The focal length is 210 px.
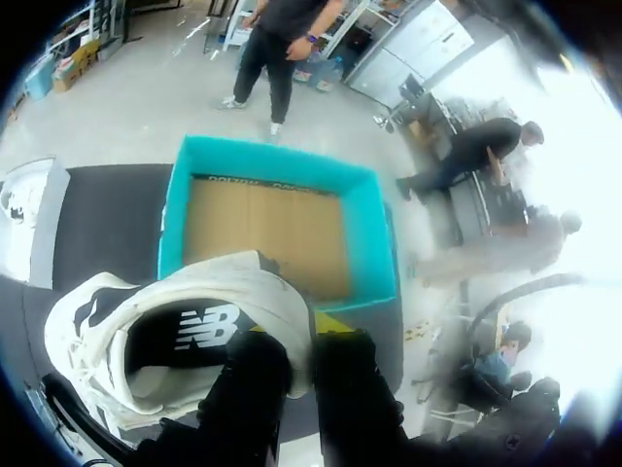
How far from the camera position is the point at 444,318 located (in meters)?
1.89

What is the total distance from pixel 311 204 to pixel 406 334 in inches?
67.82

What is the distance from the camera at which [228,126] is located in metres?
1.38

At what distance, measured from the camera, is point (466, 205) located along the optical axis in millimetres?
2149

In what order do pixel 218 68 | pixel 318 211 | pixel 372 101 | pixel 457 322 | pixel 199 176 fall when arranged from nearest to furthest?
pixel 199 176, pixel 318 211, pixel 218 68, pixel 457 322, pixel 372 101

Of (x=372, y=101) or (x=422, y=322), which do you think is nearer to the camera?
(x=422, y=322)

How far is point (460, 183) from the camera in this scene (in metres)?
2.26

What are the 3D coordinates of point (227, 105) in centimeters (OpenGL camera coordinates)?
(-65.5, 111.1, -140.9)

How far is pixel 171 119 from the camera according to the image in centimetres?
118.5

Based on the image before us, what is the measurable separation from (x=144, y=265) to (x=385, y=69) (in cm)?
300.6

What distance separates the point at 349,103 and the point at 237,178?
2381mm

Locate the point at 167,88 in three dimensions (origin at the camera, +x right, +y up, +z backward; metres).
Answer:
(-1.273, 1.372, -1.205)

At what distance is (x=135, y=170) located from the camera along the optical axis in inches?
13.69

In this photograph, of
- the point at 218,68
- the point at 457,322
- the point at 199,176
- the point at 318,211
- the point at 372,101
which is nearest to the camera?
the point at 199,176

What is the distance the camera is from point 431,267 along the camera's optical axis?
1774mm

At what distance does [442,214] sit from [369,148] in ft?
4.61

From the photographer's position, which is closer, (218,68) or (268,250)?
(268,250)

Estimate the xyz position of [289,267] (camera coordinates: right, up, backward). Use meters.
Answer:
(-0.035, -0.070, -0.455)

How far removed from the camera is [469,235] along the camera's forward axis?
2070 mm

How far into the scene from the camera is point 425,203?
2.20 m

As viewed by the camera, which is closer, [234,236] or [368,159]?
[234,236]

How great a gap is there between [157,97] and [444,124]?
3.73 meters

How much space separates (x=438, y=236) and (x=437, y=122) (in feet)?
6.30
